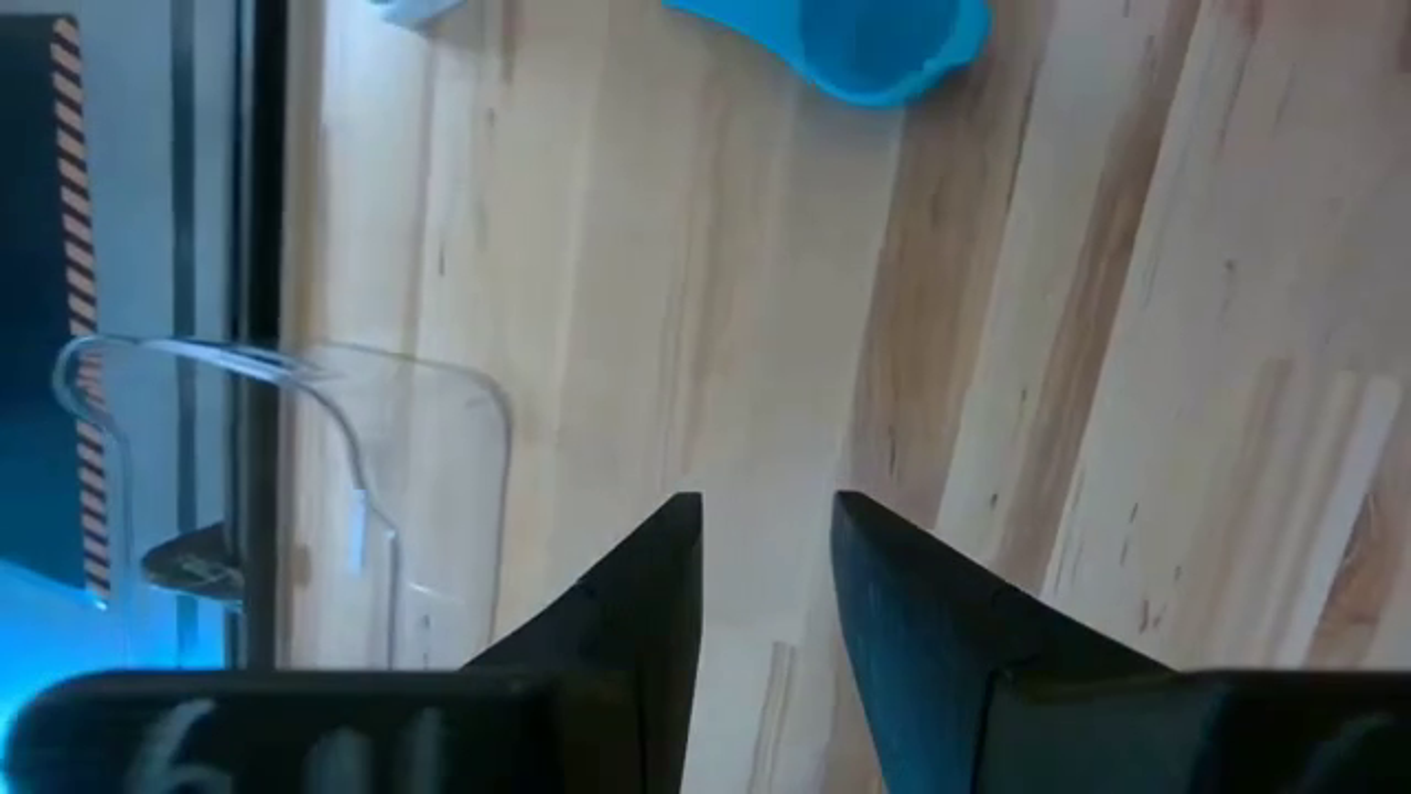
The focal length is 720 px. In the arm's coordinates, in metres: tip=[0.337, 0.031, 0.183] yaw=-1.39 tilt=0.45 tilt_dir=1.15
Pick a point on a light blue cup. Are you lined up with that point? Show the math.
Light blue cup: pixel (874, 47)
Where the gripper would land: (913, 404)
Error right in the picture ≈ -0.016 m
Error up in the picture ≈ 0.136 m
Picture right, in the arm's axes = (cos(yaw), sin(yaw)) = (cos(-1.39), sin(-1.39)) = (0.180, -0.984)
Picture up, in the arm's axes = (-sin(yaw), cos(yaw)) = (0.984, 0.180)
Move = error right × picture right + error up × picture up = -0.016 × (0.180, -0.984) + 0.136 × (0.984, 0.180) = (0.131, 0.040) m
Target = tip + move = (0.337, 0.031) + (0.131, 0.040) = (0.468, 0.071) m
Distance to move = √(0.131² + 0.040²) = 0.137 m
Lined up (within 0.02 m)? 0.137 ≥ 0.02, so no
